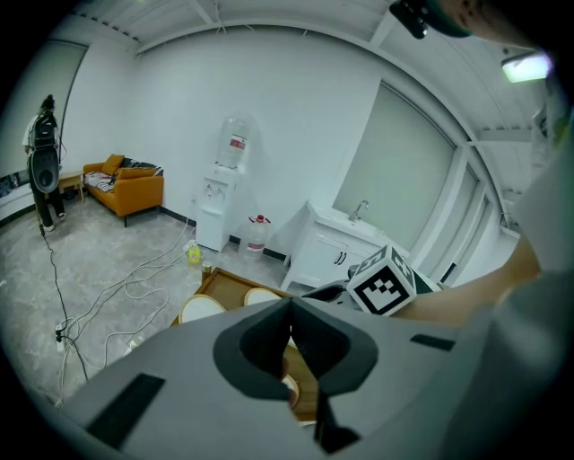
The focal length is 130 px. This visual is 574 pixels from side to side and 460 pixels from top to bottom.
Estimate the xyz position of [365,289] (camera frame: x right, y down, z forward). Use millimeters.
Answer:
(97, 71, 146)

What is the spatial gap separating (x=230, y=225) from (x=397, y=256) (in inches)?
61.75

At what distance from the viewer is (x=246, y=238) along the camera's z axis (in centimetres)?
135.3

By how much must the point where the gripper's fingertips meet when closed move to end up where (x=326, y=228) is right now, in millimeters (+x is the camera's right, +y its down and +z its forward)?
(278, -77, 852)

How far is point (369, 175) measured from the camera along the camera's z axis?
1.295 metres

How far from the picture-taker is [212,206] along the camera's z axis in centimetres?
118.6

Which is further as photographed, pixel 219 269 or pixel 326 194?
pixel 326 194

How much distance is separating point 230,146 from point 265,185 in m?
0.502

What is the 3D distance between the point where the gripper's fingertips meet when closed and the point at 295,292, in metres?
1.269

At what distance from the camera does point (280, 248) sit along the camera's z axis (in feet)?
5.255

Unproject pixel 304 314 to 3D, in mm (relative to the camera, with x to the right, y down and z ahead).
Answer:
(13, 58, 86)

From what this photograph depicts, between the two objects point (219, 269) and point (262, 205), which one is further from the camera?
point (262, 205)

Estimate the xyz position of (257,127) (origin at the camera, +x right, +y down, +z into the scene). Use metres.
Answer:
(-0.286, -1.039, 1.129)

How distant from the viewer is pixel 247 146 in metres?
1.208

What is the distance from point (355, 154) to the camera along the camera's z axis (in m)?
1.230

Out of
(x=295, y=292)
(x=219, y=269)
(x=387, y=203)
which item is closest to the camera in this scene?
(x=219, y=269)

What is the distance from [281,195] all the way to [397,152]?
144.9 cm

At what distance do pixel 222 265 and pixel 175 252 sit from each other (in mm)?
511

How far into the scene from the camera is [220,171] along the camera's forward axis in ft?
3.504

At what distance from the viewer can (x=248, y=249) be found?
1.357m

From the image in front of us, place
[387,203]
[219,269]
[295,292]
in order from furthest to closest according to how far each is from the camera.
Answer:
1. [387,203]
2. [295,292]
3. [219,269]

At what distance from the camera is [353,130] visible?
1073mm

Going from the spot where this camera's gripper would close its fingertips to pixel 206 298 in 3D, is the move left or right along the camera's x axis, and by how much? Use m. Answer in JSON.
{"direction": "left", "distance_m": 0.178}

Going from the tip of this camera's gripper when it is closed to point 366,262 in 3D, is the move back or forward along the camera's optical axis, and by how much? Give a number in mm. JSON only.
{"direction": "forward", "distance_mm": 75}

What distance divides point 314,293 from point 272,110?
1.549 meters

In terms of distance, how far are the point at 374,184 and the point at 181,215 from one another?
8.025 feet

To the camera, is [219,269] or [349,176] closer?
[219,269]
